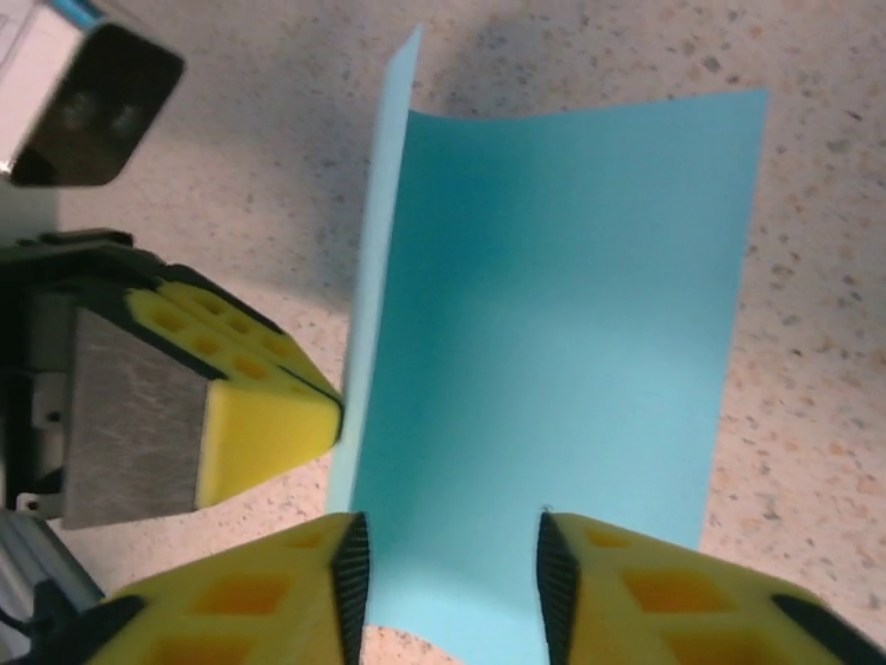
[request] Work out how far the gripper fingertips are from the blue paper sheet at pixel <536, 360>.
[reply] 3.8 inches
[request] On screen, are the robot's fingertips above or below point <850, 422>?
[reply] below
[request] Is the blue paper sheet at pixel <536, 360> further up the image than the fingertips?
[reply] yes
